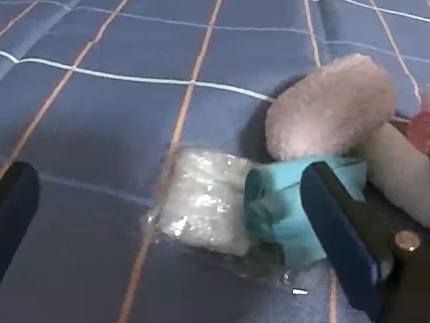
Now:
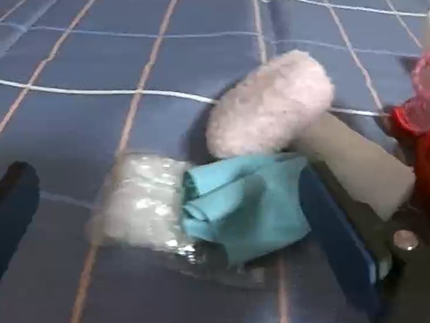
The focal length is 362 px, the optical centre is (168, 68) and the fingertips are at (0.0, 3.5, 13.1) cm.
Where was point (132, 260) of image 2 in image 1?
[184, 259]
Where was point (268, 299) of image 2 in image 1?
[319, 304]
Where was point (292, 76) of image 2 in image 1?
[356, 79]
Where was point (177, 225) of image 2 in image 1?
[238, 225]
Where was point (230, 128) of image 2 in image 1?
[294, 129]
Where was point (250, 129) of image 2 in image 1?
[314, 131]
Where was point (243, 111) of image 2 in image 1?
[308, 112]
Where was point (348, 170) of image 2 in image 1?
[403, 178]
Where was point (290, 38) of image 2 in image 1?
[342, 39]
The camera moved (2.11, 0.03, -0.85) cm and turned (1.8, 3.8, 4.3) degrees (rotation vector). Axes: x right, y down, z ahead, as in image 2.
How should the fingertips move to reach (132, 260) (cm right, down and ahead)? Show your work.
Match in image 1: (184, 259)
Lens distortion: too large to triangulate
Depth by eye ≈ 15.1 cm
Right of the camera ≈ -1.7 cm
Down from the camera ≈ 8.9 cm
From the fingertips = (right, down, depth) - fingertips = (-1.7, 8.9, 15.1) - (0.0, 3.5, 13.1) = (-1.7, 5.4, 2.0) cm
Would closing now pinch that exact spot? no
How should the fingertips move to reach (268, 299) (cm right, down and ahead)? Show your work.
Match in image 1: (319, 304)
Lens distortion: too large to triangulate
Depth by eye ≈ 13.2 cm
Right of the camera ≈ 4.4 cm
Down from the camera ≈ 10.2 cm
From the fingertips = (right, down, depth) - fingertips = (4.4, 10.2, 13.2) - (0.0, 3.5, 13.1) = (4.4, 6.7, 0.1) cm
Would closing now pinch that exact spot? no
